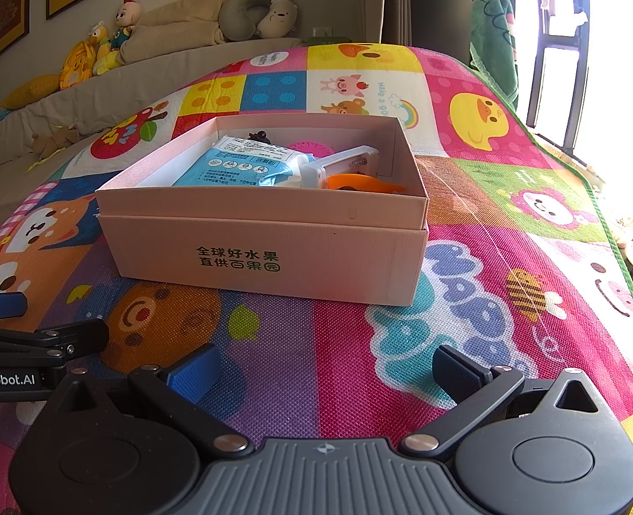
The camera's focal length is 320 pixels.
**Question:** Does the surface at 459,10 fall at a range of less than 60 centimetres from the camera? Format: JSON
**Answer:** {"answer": false}

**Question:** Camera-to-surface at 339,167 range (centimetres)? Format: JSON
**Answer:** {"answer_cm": 24.5}

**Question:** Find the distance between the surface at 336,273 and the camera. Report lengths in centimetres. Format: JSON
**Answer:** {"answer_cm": 17.4}

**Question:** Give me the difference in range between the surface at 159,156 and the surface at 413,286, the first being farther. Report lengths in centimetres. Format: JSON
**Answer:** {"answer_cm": 6.2}

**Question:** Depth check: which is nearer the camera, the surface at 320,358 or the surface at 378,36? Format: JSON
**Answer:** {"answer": "surface at 320,358"}

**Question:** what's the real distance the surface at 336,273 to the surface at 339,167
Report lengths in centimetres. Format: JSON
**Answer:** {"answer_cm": 10.6}

